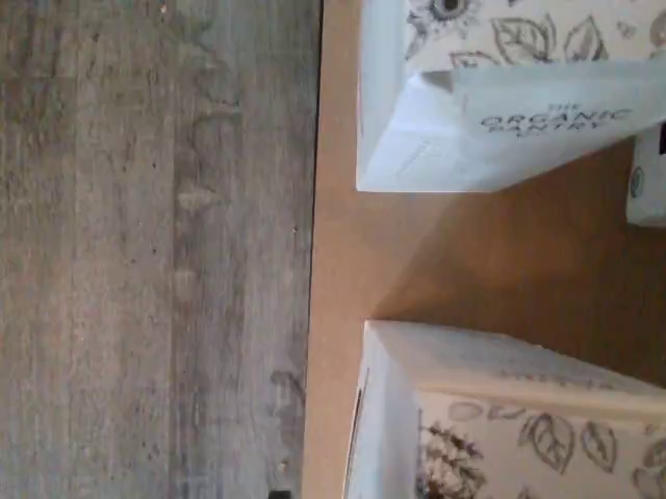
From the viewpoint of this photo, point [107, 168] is 357mm away.
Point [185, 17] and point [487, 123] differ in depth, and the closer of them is point [487, 123].
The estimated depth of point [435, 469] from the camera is 108mm.
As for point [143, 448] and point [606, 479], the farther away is point [143, 448].
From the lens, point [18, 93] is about 354mm away.
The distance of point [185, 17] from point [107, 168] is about 97mm.
